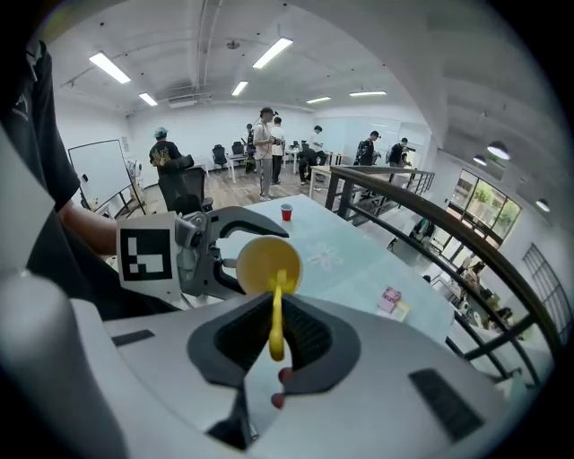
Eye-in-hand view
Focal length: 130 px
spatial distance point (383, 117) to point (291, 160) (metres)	4.03
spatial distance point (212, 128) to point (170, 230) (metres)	5.96
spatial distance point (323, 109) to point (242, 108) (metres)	3.34
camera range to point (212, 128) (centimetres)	409
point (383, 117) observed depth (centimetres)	297
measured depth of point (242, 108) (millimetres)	4141
